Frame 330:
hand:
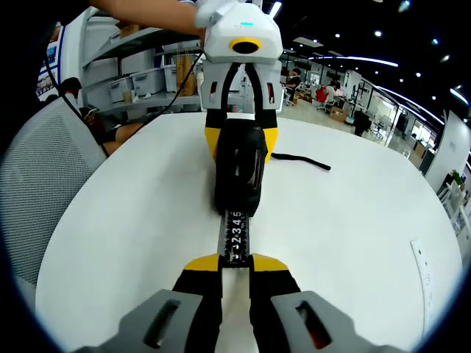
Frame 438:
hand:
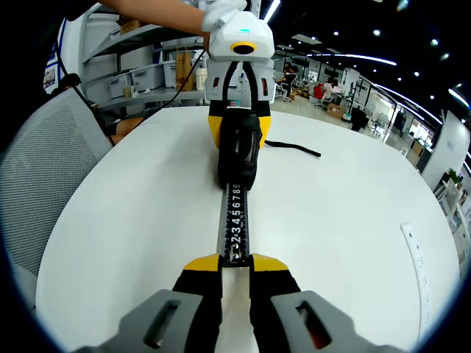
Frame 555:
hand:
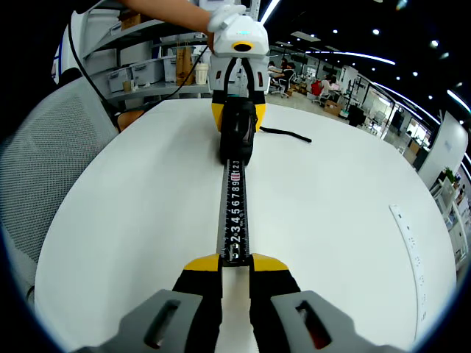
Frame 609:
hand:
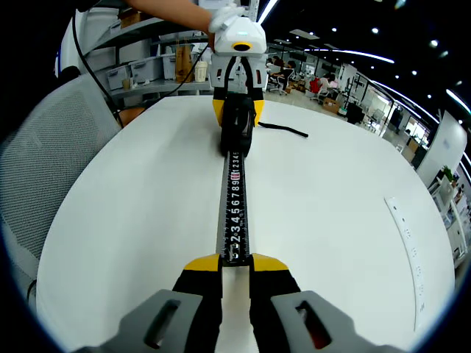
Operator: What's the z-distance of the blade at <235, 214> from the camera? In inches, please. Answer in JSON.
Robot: {"estimate_in": 5.9}
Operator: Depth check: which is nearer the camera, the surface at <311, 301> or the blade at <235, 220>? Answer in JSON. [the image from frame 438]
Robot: {"estimate": "surface at <311, 301>"}
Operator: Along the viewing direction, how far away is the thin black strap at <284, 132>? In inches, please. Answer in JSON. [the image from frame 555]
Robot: {"estimate_in": 12.4}
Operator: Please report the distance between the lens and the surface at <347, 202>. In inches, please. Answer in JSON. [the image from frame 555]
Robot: {"estimate_in": 7.4}
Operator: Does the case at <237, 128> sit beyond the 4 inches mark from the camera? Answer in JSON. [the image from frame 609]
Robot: {"estimate": true}
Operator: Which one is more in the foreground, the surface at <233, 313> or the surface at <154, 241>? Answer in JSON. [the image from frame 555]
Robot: {"estimate": "surface at <233, 313>"}
